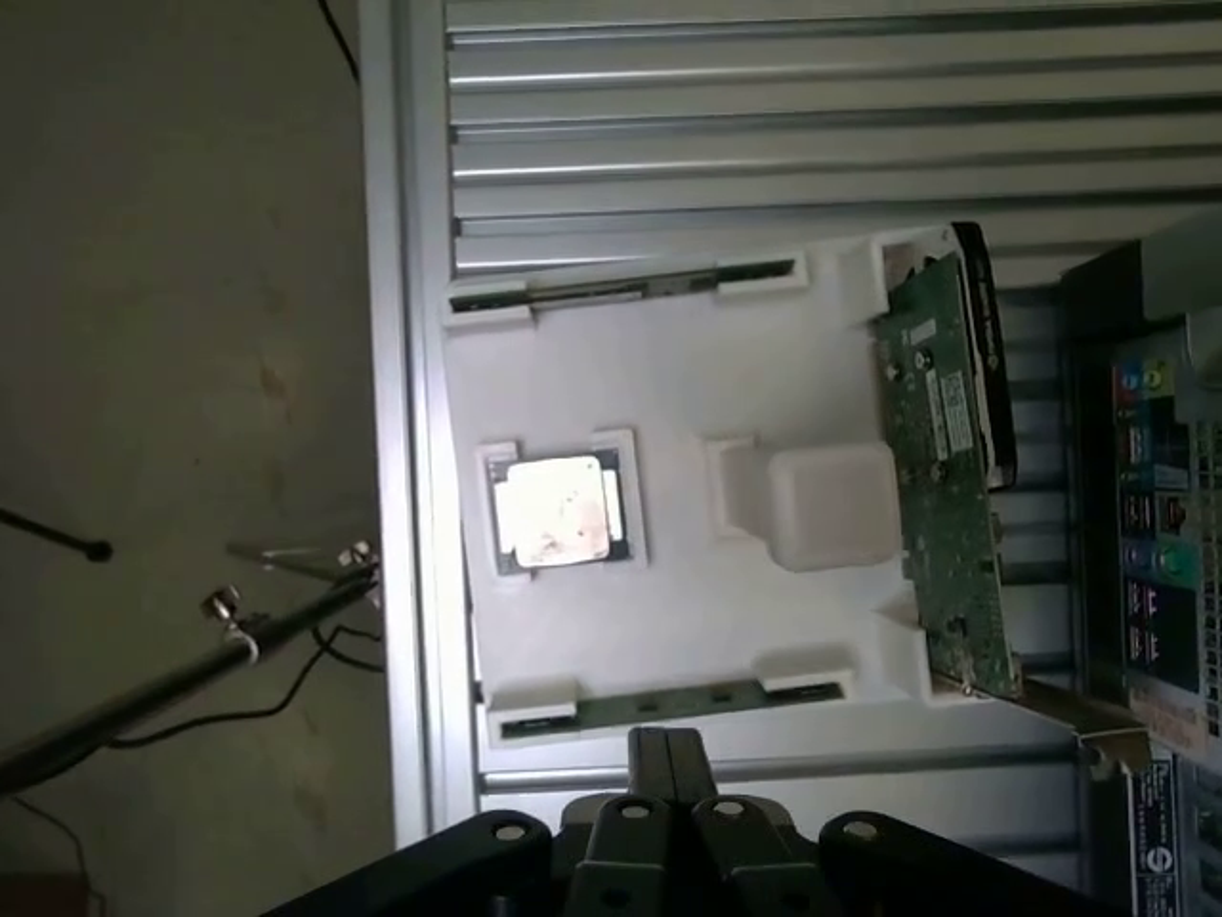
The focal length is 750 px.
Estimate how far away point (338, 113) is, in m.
1.195
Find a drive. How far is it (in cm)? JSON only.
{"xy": [986, 344], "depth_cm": 24.3}
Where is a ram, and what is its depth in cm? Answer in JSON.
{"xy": [610, 711], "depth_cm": 30.2}
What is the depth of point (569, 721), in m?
0.297
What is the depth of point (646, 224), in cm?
32.5
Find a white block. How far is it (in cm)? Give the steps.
Position in the image: (831, 499)
Edge pixels: (804, 447), (807, 570)
Size in the image = sqrt((807 - 804)**2 + (570 - 447)**2) = 123 px
True size ~ 2.8 cm
Depth = focal length * true size / size in the image = 750 * 2.8 / 123 = 17.1 cm
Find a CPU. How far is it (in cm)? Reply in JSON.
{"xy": [554, 514], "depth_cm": 30.3}
